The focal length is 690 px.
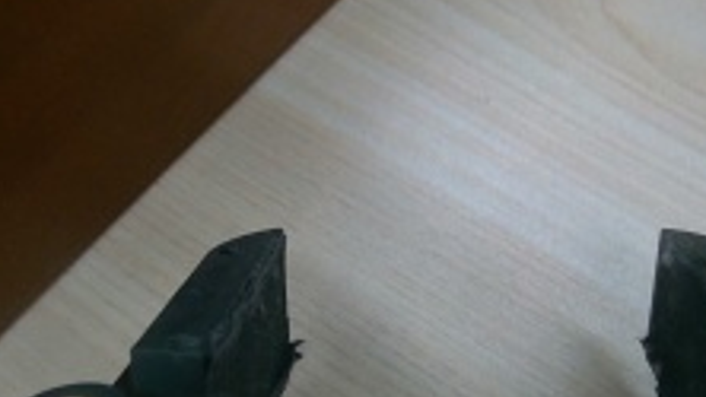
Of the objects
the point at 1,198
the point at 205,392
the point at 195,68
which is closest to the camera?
the point at 205,392

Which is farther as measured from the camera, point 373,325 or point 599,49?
point 599,49

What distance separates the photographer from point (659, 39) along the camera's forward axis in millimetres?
145

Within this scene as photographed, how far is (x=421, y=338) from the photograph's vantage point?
11.7cm

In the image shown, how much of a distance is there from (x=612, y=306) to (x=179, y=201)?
0.082 m

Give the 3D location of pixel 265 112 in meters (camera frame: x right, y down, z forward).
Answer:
(-0.017, -0.017, 0.142)

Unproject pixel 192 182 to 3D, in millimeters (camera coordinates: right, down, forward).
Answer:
(-30, -3, 135)

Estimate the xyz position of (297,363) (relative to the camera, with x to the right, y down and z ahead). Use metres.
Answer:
(-0.009, 0.028, 0.116)

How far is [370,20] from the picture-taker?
0.152 meters

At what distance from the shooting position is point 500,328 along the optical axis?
0.117 metres

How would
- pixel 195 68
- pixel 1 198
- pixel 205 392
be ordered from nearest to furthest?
1. pixel 205 392
2. pixel 1 198
3. pixel 195 68

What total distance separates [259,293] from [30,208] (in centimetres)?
4.9

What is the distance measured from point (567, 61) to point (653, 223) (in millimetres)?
40

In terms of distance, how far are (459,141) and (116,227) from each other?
0.220 feet

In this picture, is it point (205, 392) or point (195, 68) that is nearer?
point (205, 392)

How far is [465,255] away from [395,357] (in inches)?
0.90

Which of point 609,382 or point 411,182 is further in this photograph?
point 411,182

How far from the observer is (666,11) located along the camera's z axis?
0.489 feet

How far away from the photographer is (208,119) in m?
0.138

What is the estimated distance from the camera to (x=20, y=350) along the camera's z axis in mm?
121

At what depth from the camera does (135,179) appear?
129 mm

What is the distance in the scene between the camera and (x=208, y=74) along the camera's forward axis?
0.429 ft

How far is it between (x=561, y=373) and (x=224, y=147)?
76 millimetres
